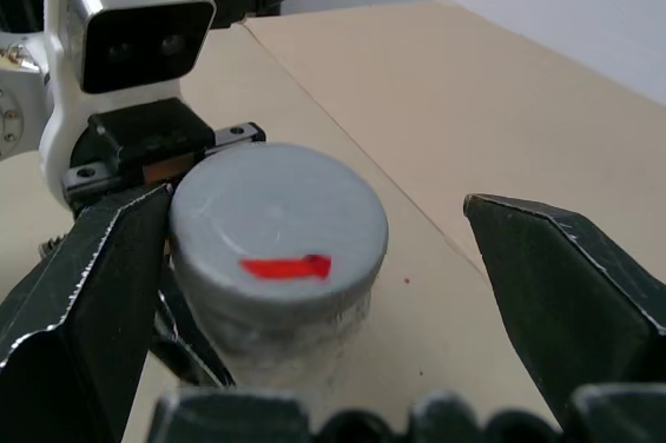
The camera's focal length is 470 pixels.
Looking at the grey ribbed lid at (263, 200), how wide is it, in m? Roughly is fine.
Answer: Roughly 0.04m.
